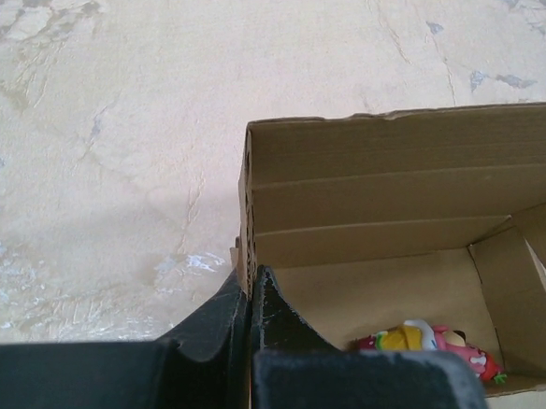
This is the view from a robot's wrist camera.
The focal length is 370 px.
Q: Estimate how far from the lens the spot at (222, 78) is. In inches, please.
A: ~12.2 in
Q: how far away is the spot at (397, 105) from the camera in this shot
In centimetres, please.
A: ~32.2 cm
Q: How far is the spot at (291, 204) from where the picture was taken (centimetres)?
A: ~16.4 cm
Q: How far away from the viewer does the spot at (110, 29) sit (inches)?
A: ~12.5 in
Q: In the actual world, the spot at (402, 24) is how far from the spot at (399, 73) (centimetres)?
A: ~6.5 cm
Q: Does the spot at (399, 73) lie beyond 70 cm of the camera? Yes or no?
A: No
